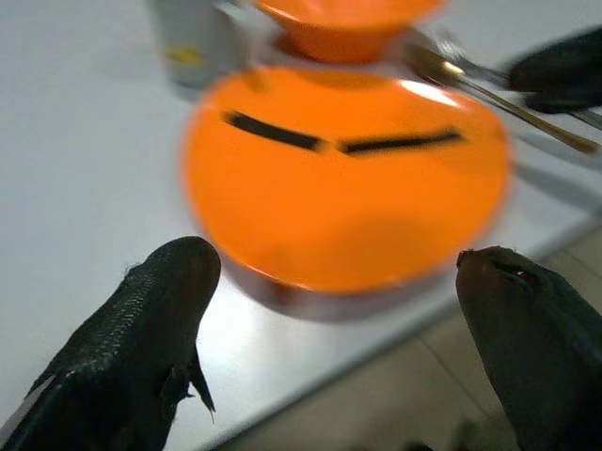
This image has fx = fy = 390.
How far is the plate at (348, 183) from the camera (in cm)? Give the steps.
Actual span ≈ 20.6 cm
Endpoints: (182, 157), (499, 207)
Apparent span = √((499 - 182)² + (207 - 157)²) = 321 px
Distance = focal length · actual span / apparent span = 390 · 20.6 / 321 = 25.0 cm
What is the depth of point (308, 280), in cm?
20.1
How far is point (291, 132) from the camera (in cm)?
28.9
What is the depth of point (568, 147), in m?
0.285
